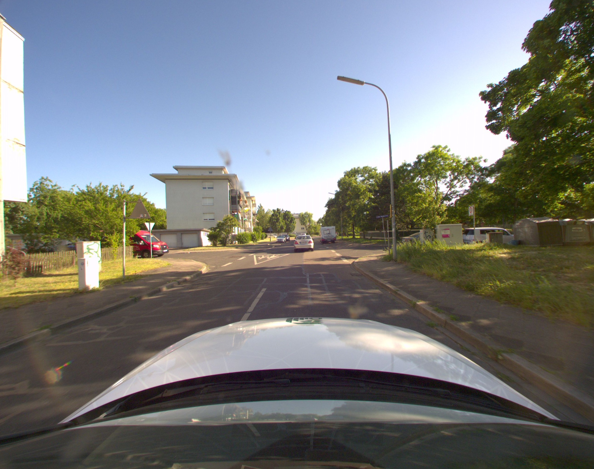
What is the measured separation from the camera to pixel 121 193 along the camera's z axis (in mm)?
15605

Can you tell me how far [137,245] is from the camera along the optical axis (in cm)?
1854

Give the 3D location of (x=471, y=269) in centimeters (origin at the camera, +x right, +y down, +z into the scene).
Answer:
(500, 106, 651)

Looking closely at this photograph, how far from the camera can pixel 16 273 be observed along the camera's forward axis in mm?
8528

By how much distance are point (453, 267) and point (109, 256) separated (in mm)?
17199

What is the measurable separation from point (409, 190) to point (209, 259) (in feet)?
67.5

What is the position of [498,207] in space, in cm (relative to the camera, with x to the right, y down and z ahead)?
(2182, -281, 2459)

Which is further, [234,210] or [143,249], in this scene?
[234,210]

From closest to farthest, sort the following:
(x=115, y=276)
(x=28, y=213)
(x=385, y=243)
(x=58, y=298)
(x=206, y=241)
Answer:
(x=58, y=298) < (x=115, y=276) < (x=28, y=213) < (x=385, y=243) < (x=206, y=241)

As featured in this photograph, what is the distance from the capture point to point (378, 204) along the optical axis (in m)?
28.1

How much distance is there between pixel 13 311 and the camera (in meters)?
4.98

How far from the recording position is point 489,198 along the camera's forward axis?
27.1 m

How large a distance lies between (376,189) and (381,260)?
21661 mm

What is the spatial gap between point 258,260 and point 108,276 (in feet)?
23.0

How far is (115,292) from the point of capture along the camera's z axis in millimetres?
6613

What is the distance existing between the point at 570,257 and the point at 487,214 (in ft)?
81.5

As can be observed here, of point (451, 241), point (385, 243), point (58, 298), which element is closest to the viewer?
point (58, 298)

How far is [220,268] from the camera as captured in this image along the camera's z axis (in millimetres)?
11470

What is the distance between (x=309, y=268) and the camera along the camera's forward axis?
390 inches

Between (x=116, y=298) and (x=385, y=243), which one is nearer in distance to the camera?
(x=116, y=298)

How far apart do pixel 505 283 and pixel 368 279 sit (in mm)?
3690

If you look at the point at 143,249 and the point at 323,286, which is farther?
the point at 143,249

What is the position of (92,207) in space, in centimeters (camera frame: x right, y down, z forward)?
(-1304, -158, 1386)
